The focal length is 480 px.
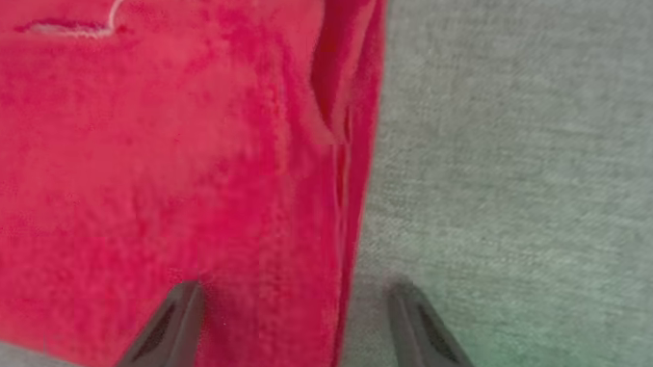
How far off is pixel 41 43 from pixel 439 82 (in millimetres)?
95

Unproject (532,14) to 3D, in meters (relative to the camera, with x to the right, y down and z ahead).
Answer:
(0.043, -0.035, 0.109)

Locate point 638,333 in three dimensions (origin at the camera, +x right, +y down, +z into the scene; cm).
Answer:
(6.1, 3.0, 9.4)

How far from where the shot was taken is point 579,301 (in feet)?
0.314

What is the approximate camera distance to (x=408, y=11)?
111mm

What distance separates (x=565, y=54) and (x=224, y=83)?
72 mm

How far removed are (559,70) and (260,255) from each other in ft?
0.240

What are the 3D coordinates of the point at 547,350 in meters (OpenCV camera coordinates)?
(0.044, 0.033, 0.095)

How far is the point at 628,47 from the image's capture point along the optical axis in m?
0.106

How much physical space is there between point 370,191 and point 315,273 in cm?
2.1

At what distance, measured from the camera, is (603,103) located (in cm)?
10.3

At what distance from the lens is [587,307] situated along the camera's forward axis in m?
0.096

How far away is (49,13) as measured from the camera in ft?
0.382

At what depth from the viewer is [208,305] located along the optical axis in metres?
0.101

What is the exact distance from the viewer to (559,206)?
0.327ft

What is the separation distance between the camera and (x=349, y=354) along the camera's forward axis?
0.322 ft

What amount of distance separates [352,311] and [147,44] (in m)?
0.076

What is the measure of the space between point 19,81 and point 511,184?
117 millimetres
